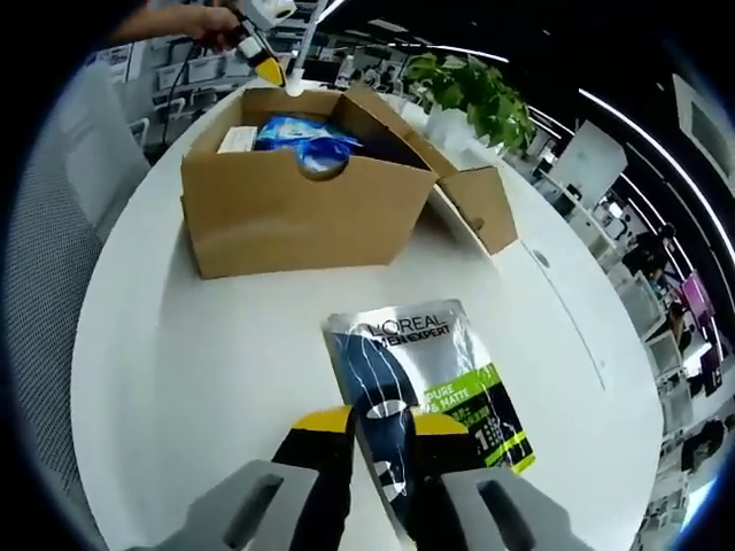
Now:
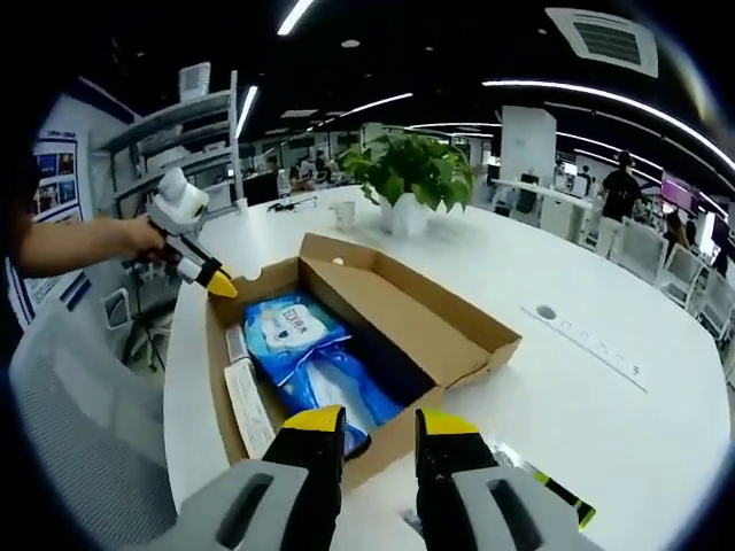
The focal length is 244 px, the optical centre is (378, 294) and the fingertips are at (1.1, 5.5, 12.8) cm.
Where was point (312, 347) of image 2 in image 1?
[321, 137]
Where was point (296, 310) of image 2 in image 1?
[318, 130]
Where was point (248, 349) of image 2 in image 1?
[257, 137]
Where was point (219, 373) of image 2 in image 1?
[220, 134]
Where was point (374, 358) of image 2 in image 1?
[379, 155]
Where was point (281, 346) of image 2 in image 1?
[292, 137]
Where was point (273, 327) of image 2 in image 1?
[290, 131]
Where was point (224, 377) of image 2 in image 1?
[225, 136]
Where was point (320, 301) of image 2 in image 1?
[345, 130]
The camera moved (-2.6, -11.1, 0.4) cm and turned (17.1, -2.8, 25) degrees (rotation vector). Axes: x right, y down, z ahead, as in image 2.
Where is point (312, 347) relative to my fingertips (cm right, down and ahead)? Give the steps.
In image 1: (321, 137)
Lens distortion: too large to triangulate
Depth: about 23.5 cm
Right of the camera: about -6.7 cm
Down from the camera: about 5.3 cm
Offset = (right, down, depth) - fingertips = (-6.7, 5.3, 23.5) - (1.1, 5.5, 12.8) = (-7.8, -0.2, 10.7) cm
Between the fingers? no
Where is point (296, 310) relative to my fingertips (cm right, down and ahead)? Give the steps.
In image 1: (318, 130)
Lens distortion: too large to triangulate
Depth: about 32.7 cm
Right of the camera: about -11.4 cm
Down from the camera: about 2.3 cm
Offset = (right, down, depth) - fingertips = (-11.4, 2.3, 32.7) - (1.1, 5.5, 12.8) = (-12.5, -3.2, 19.9) cm
Between the fingers? no
